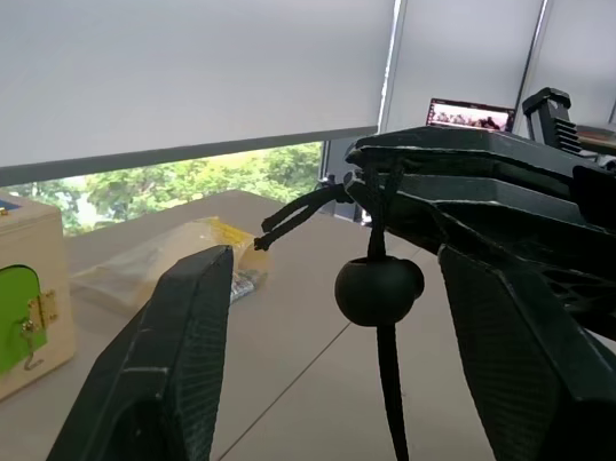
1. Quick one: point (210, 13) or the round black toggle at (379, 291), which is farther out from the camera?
point (210, 13)
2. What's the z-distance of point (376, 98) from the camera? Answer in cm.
148.4 cm
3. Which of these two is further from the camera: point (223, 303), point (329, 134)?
point (329, 134)
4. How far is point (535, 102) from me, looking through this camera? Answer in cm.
15.4 cm
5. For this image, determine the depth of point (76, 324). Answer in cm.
41.9 cm
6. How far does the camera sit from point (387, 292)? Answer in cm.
10.3 cm
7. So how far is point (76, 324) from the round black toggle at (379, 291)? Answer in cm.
40.0 cm
